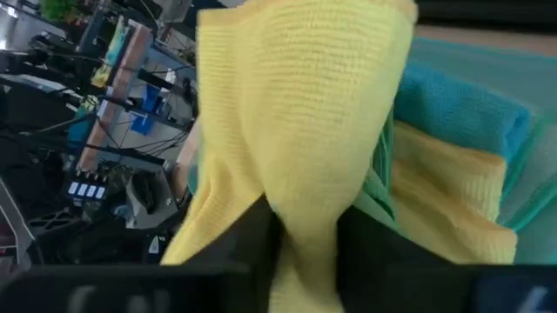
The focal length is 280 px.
my fingertips and the folded yellow towel at (452,186), less than 1in apart? Reply YES or NO.
NO
Distance between end-effector fingertips and the teal towel at (461,108)? Answer in inches. Just the number.
3.3
i need the depth for the loose yellow towel at (305,114)
Answer in inches. Just the number.
3.0
